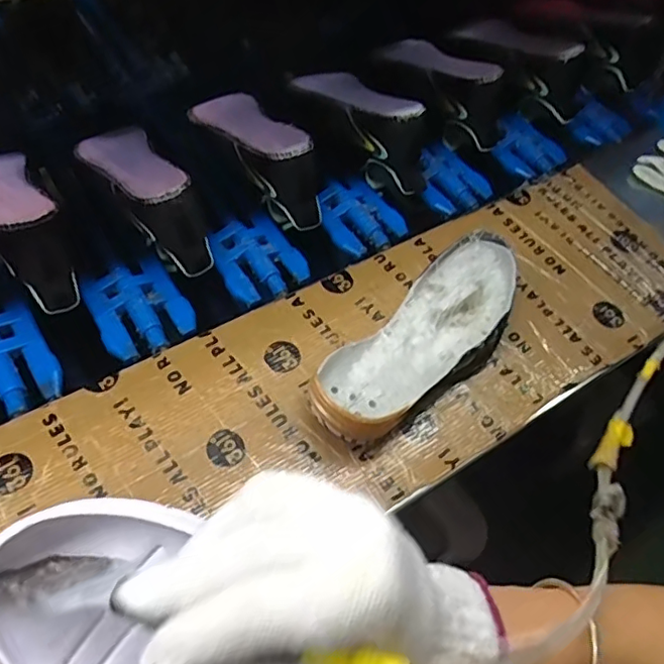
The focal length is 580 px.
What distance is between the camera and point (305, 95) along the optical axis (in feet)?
2.453

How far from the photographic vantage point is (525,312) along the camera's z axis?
61.1 cm

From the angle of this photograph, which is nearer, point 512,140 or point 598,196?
point 598,196

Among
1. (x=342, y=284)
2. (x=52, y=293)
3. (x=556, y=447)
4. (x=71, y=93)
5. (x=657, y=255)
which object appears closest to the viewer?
(x=52, y=293)

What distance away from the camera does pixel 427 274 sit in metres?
0.582

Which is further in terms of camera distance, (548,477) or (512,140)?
(548,477)

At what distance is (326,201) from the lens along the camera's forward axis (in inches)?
28.60

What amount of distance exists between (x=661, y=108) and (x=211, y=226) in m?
0.701

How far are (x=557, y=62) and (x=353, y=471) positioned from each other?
1.977 feet

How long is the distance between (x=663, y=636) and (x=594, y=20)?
0.962m

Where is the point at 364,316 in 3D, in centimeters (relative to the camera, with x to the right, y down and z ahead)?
(3.3, -1.6, 58.7)

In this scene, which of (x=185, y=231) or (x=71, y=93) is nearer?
(x=185, y=231)

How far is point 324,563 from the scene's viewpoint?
0.216m

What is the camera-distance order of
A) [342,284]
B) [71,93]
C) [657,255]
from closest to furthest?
1. [342,284]
2. [657,255]
3. [71,93]

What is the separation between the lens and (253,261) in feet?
2.141

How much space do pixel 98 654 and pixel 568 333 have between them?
50.8 cm

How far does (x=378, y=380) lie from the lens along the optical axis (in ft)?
1.709

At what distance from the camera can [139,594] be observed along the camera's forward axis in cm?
21.9

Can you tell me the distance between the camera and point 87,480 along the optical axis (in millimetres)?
474

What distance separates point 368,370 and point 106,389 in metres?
0.233

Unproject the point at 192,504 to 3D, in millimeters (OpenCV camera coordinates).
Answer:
(-113, 139, 473)

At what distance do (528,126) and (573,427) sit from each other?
532 millimetres

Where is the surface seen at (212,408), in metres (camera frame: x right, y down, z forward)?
(-0.106, 0.067, 0.517)
